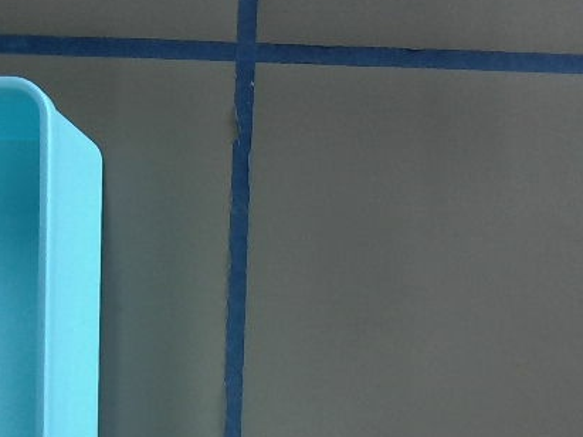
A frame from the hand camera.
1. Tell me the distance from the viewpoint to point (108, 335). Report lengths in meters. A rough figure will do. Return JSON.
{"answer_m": 0.36}
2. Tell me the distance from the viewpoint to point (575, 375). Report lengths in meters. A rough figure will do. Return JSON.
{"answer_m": 0.36}
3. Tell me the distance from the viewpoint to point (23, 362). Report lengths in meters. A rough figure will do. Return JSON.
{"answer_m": 0.35}
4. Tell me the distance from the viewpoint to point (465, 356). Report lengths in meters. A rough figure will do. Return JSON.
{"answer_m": 0.36}
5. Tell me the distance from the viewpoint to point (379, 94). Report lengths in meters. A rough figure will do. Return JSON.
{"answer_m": 0.36}
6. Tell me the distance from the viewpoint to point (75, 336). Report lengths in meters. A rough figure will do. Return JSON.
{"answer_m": 0.30}
